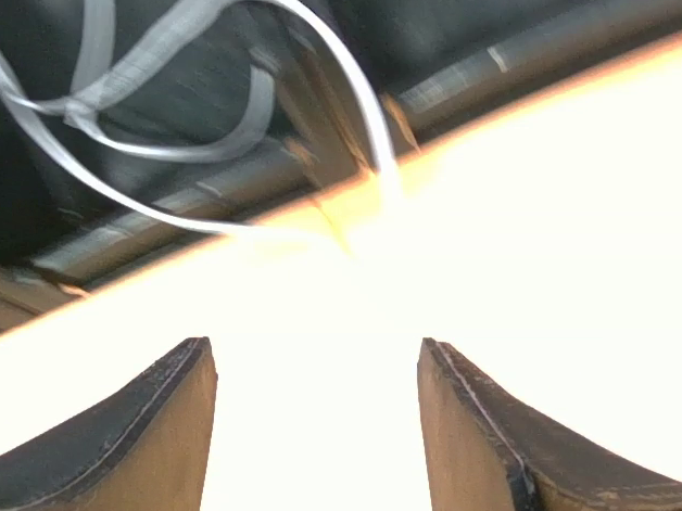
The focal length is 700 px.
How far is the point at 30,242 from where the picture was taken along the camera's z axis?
0.240 m

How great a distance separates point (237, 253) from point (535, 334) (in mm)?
114

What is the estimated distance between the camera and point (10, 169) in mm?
246

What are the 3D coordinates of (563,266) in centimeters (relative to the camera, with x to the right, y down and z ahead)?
(7.9, 0.4, 25.3)

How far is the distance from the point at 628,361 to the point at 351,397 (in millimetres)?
103

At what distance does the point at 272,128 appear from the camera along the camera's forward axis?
248mm

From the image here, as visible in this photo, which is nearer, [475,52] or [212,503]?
[475,52]

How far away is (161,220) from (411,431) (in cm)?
12.8

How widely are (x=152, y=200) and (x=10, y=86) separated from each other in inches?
3.27

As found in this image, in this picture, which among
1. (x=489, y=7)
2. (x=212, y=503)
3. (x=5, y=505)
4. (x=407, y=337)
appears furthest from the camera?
(x=212, y=503)

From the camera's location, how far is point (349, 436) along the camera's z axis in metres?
0.274

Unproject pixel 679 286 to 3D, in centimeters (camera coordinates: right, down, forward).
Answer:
(12.0, 1.1, 25.1)

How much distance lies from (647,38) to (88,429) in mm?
183

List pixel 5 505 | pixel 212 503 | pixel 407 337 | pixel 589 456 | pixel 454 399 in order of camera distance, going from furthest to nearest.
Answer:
pixel 212 503, pixel 407 337, pixel 454 399, pixel 589 456, pixel 5 505

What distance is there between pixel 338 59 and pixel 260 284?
113 millimetres

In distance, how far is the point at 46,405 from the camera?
11.06 inches

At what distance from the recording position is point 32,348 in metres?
0.275

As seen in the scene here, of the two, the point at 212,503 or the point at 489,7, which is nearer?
the point at 489,7

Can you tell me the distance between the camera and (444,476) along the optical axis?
0.383 ft

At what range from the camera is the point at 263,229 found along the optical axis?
0.844ft

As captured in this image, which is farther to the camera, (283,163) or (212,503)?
(212,503)

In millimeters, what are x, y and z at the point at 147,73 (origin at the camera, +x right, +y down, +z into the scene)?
(-69, -64, 246)

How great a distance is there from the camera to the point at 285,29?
0.540 feet
